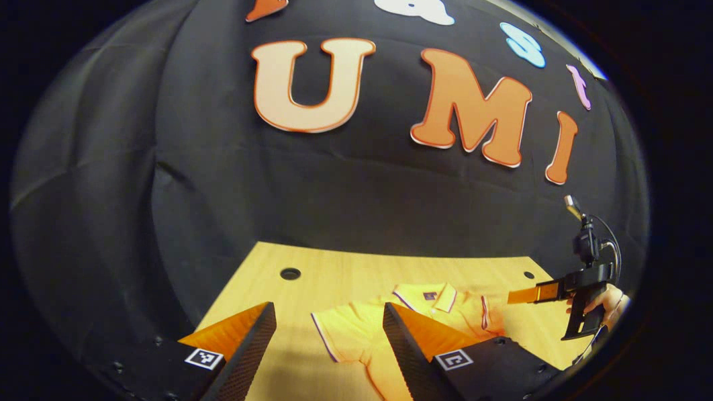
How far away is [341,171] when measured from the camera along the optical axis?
0.55 metres

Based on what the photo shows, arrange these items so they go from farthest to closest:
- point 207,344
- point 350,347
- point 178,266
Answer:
1. point 178,266
2. point 350,347
3. point 207,344

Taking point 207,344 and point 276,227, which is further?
point 276,227

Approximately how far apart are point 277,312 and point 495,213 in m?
0.65

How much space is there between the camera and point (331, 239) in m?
0.61

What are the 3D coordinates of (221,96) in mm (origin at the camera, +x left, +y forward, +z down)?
(343, 427, -327)

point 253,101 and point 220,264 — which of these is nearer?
point 253,101

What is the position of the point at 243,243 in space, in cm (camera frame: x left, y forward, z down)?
(33.8, 56.9, 14.5)

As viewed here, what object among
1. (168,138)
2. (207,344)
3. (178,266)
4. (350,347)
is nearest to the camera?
(207,344)

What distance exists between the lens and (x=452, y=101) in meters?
0.44

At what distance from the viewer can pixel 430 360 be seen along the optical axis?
0.07 meters

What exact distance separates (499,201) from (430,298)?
0.37 meters

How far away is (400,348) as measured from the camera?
95mm

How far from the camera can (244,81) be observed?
0.43m

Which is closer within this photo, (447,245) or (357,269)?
(357,269)

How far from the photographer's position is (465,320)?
37.0 centimetres

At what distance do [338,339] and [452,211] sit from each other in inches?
18.74

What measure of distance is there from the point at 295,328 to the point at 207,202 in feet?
1.47

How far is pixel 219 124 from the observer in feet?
1.48

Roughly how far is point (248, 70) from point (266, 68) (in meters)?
0.05

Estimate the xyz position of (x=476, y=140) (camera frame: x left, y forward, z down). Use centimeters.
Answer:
(-31.3, 47.6, -17.7)

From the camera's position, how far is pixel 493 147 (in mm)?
472

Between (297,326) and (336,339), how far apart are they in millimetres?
78
